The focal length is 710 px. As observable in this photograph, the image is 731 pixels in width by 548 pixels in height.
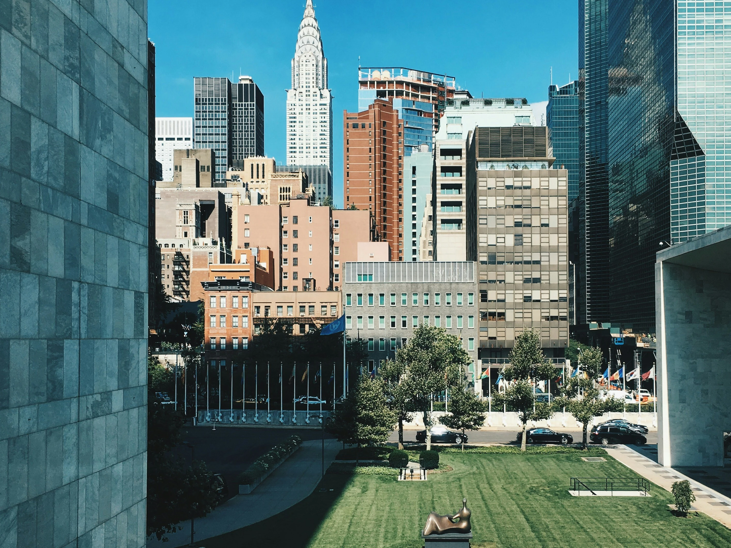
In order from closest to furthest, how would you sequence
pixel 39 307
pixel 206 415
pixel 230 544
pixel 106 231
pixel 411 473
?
pixel 39 307 → pixel 106 231 → pixel 230 544 → pixel 411 473 → pixel 206 415

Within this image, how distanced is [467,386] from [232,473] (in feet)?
100

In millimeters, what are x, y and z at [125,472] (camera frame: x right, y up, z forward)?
(-5236, -4353, 15706)

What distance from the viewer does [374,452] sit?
1970 inches

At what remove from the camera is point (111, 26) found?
15387mm

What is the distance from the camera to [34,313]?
12042mm

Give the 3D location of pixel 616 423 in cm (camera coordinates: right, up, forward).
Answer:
(2062, -1234, 5711)

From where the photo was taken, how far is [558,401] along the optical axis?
54.3 m

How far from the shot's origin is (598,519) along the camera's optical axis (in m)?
32.5

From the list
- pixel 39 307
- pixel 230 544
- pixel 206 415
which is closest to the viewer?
pixel 39 307

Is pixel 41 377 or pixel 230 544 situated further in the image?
pixel 230 544

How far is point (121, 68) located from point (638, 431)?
51.6 meters

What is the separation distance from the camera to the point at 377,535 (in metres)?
30.6

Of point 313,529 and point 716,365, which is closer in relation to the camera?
point 313,529

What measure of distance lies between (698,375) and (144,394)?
129 feet

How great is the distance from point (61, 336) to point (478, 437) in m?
51.5

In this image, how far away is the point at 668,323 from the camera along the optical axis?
150 ft

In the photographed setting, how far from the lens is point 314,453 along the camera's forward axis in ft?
174

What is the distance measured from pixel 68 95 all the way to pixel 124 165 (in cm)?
267

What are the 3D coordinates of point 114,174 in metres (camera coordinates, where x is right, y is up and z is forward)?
(-5.24, 2.06, 15.40)

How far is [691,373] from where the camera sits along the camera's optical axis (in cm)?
4531

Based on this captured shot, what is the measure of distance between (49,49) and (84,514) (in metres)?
8.41

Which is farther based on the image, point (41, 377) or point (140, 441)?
point (140, 441)
